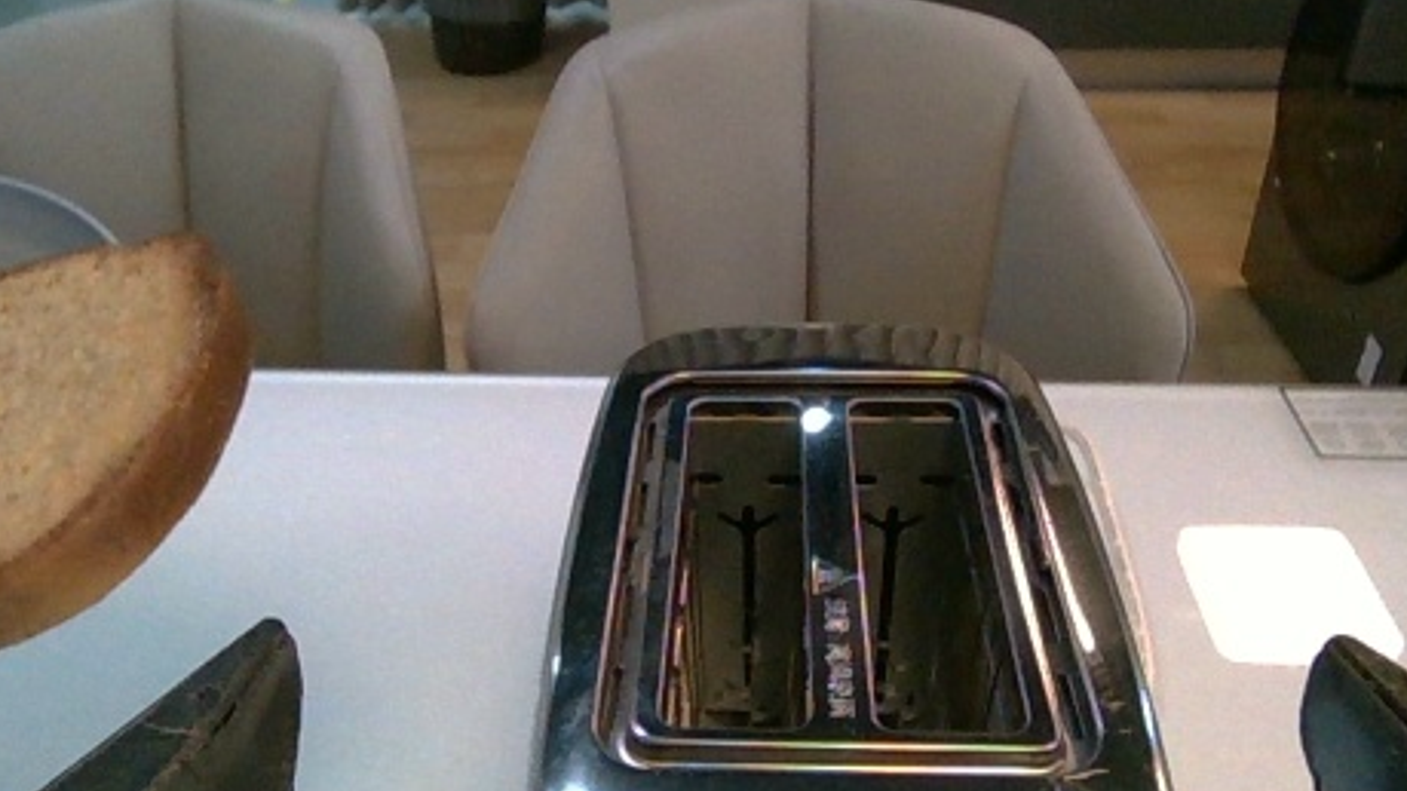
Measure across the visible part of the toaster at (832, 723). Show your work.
Real span ≈ 15.1 cm
Endpoints: (537, 723), (1154, 723)
Apparent span = 1154 - 537 = 617 px
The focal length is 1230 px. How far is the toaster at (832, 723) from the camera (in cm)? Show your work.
Distance from the camera = focal length * real span / apparent span = 1230 * 15.1 / 617 = 30.1 cm
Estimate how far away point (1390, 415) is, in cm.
73.7
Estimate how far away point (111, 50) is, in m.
0.952
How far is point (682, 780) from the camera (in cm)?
28.3
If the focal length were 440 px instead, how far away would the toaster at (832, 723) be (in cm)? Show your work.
Distance from the camera = focal length * real span / apparent span = 440 * 15.1 / 617 = 10.8 cm
